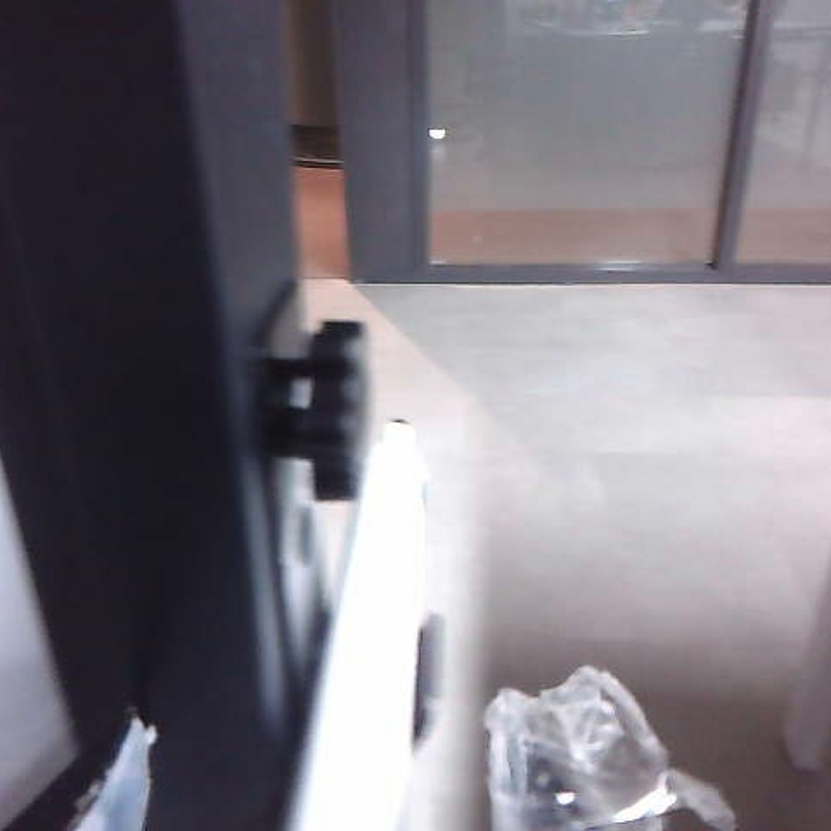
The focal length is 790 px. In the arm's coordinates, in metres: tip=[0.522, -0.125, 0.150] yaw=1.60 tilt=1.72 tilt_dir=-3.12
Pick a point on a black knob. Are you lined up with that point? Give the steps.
Black knob: pixel (322, 428)
Spot straight below the gripper: (328, 800)
Offset right in the picture ≈ 0.000 m
Offset up in the picture ≈ 0.011 m
Picture right, in the arm's axes = (cos(yaw), sin(yaw)) = (cos(1.60), sin(1.60)) = (-0.029, 1.000)
Picture up, in the arm's axes = (-sin(yaw), cos(yaw)) = (-1.000, -0.029)
Move = offset right × picture right + offset up × picture up = 0.000 × (-0.029, 1.000) + 0.011 × (-1.000, -0.029) = (-0.011, 0.000) m
Goal = tip + move = (0.522, -0.125) + (-0.011, 0.000) = (0.511, -0.125) m
Distance to move = √((-0.011)² + 0.000²) = 0.011 m
Lined up (within 0.02 m)? 0.011 < 0.02, so yes
